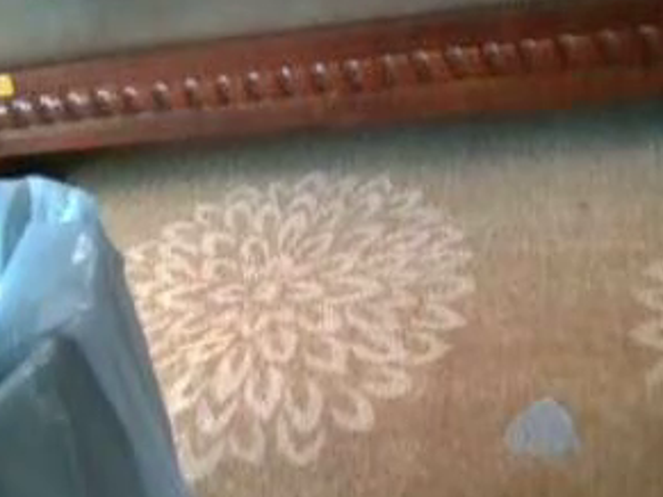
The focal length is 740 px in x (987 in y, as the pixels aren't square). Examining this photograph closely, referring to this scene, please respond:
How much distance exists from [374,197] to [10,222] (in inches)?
23.33

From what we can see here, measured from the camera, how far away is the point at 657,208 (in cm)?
79.4

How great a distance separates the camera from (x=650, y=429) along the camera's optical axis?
0.569m

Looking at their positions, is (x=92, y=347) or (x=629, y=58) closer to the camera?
(x=92, y=347)

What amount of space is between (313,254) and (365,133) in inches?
10.08

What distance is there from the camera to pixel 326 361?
711mm

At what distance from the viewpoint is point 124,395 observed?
0.960 ft

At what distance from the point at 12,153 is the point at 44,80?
97 millimetres

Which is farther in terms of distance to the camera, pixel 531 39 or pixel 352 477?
pixel 531 39

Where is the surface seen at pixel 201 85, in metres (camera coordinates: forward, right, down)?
(0.916, -0.154, -0.143)

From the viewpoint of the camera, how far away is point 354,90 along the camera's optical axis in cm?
87.6

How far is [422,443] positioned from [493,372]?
0.092 metres

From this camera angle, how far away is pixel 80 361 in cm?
27.6

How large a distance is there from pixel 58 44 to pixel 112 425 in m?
0.745

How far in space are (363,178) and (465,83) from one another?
0.597ft

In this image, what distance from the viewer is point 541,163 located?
2.994 ft

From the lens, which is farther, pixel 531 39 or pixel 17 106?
pixel 17 106

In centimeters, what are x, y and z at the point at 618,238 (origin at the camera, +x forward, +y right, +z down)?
(77.0, 30.0, -0.8)

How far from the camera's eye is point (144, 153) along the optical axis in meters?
1.153

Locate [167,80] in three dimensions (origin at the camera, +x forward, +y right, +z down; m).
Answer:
(0.923, -0.196, -0.148)

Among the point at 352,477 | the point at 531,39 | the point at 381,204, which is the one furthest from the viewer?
the point at 381,204

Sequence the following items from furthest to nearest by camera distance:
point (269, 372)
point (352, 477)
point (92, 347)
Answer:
1. point (269, 372)
2. point (352, 477)
3. point (92, 347)

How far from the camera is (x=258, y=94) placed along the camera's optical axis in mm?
902
